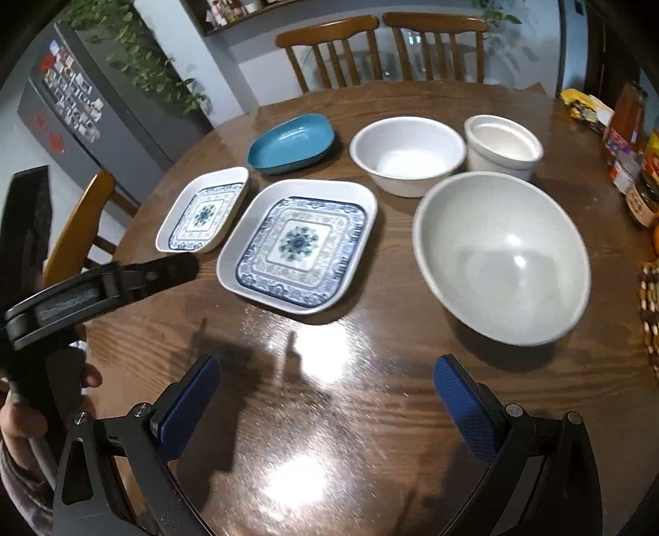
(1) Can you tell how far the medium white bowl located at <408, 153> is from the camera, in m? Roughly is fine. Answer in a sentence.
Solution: The estimated depth of the medium white bowl located at <408, 153> from the camera is 0.26 m.
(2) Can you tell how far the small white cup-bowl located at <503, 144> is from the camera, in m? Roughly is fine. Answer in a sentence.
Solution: The estimated depth of the small white cup-bowl located at <503, 144> from the camera is 0.20 m.
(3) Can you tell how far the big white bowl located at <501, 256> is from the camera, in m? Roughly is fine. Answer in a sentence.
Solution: The estimated depth of the big white bowl located at <501, 256> from the camera is 0.18 m.
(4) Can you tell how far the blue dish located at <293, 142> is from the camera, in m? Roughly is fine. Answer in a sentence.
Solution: The estimated depth of the blue dish located at <293, 142> from the camera is 0.35 m.
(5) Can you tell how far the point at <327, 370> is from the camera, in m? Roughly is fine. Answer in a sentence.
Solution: The estimated depth of the point at <327, 370> from the camera is 0.19 m.
